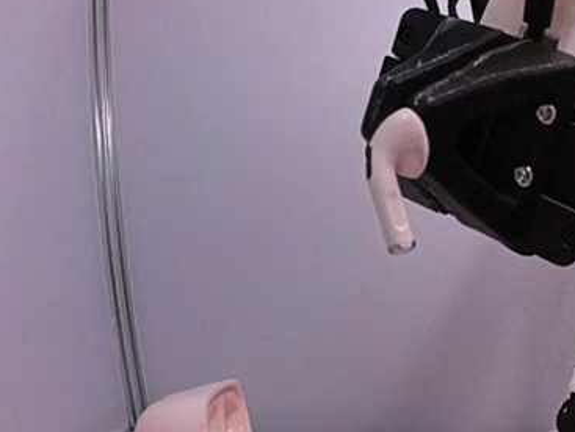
**Question:** I'm checking: point (141,373) further than 40 centimetres from the camera?
**Answer:** yes

**Question:** What is the distance between the camera and point (555,157) (cm)?
**Answer:** 17.1

**Question:** Let me check the distance from point (395,295) to point (21,99). Give it in cm.
**Answer:** 66.5

**Question:** Tell me how far into the scene point (21,99) sits, measured from the camera. Give it in cm.
**Answer:** 81.3

**Question:** Is distance camera to point (63,301) smaller than 60 centimetres?
**Answer:** no

**Question:** Check whether the distance from the camera to point (395,295) exceeds 40 centimetres.
**Answer:** yes

**Question:** Looking at this photo, what's the depth of point (44,44) (cm)?
**Answer:** 86.3

